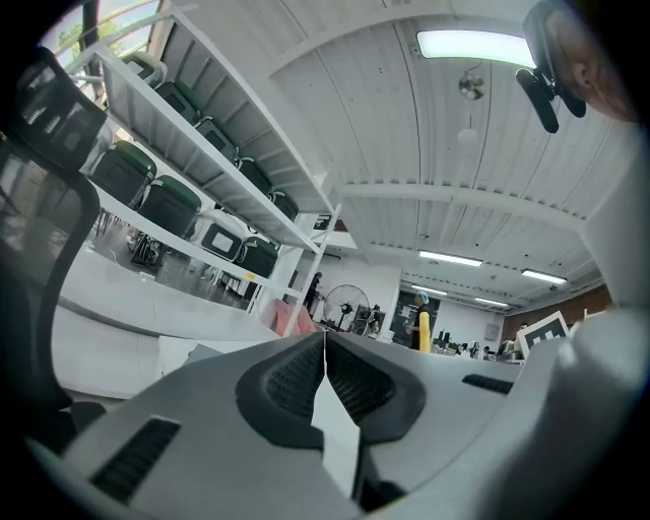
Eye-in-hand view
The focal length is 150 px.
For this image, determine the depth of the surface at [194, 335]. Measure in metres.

approximately 0.66 meters

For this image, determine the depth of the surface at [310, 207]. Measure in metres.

approximately 1.63 meters

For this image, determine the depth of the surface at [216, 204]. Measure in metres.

approximately 1.16 meters

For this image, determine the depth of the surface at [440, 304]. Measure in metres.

approximately 5.63 meters

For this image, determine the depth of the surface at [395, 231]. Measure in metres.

approximately 3.30 meters

